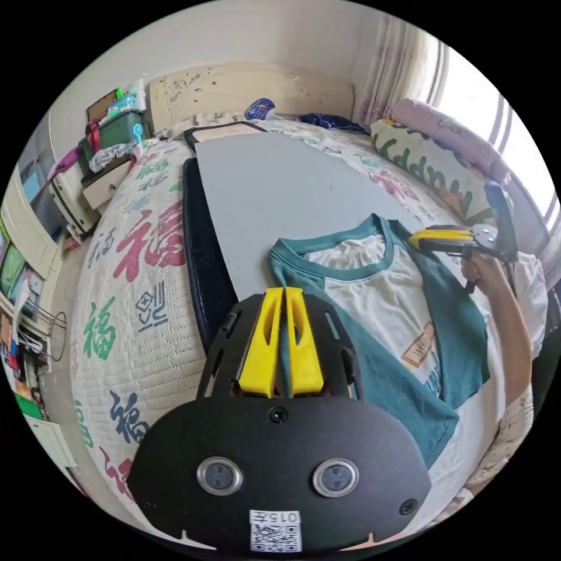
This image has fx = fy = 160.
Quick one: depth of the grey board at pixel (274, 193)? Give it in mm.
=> Roughly 353 mm.
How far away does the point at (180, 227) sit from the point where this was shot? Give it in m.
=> Roughly 0.301 m.
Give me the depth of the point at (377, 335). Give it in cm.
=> Roughly 20.7 cm.
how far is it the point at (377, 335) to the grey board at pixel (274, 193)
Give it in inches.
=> Roughly 14.2 in.
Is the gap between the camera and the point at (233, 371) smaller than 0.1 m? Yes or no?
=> Yes.
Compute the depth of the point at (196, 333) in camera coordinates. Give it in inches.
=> Roughly 7.9 in.
